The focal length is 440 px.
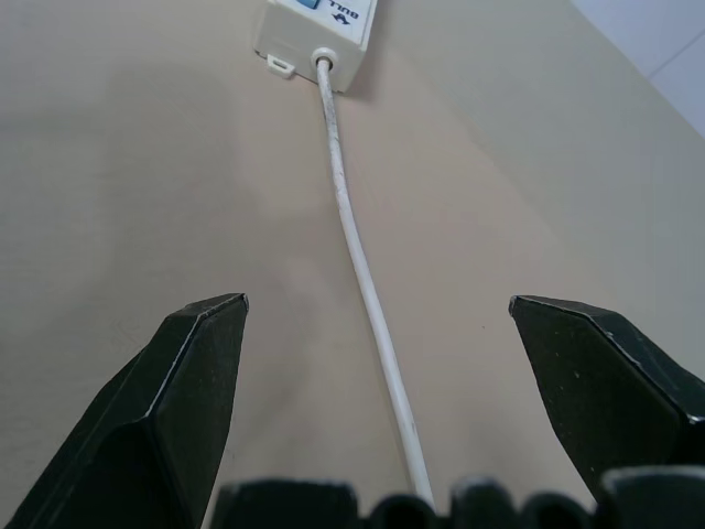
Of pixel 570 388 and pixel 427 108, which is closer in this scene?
pixel 570 388

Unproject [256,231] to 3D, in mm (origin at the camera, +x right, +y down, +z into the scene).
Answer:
(-37, -13, 175)

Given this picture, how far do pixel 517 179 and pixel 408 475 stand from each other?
206 mm

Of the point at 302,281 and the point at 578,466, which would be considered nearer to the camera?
the point at 578,466

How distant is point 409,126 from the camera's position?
0.258 meters

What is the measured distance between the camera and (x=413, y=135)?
256 millimetres

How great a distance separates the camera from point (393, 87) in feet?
0.892

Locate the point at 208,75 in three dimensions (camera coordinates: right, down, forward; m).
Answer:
(-0.067, -0.091, 0.208)

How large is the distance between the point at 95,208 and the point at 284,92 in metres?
0.115

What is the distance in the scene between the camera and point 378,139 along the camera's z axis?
0.238 metres

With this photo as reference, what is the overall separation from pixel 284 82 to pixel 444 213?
0.109m

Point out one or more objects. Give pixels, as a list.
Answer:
- cord [364,276]

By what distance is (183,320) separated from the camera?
75mm

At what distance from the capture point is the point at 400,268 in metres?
0.196

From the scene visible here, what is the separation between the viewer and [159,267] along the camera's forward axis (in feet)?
0.495

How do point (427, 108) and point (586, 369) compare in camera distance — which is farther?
point (427, 108)

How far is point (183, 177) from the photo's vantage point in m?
0.174

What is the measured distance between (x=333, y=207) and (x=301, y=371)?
0.260 feet
